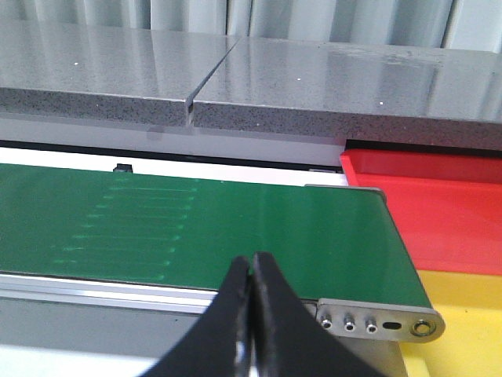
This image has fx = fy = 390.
What two moves in the plane perpendicular to the gripper's axis would put the TCP in line with the yellow tray at 467,300?
1. 7.4 inches to the left; 5.8 inches down 2. 7.4 inches to the right; 5.8 inches down 3. 7.4 inches to the right; 5.8 inches up 4. 7.4 inches to the left; 5.8 inches up
Answer: 2
What's the range from the camera to the yellow tray at 467,300?
1. 8.2 inches 2. 13.4 inches 3. 5.0 inches 4. 3.0 inches
Answer: 2
